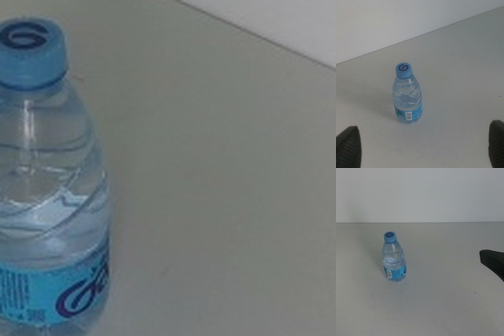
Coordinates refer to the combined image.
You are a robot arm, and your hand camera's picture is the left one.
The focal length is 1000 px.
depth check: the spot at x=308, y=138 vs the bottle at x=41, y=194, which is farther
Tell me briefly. The spot at x=308, y=138, by depth.
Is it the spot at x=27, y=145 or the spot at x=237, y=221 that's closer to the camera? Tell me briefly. Looks like the spot at x=27, y=145.
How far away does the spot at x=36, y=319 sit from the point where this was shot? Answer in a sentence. The depth is 47.0 centimetres.
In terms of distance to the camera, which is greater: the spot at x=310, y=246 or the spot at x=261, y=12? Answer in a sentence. The spot at x=261, y=12, it's more distant.
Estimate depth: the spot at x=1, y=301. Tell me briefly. 46.8 centimetres or so.
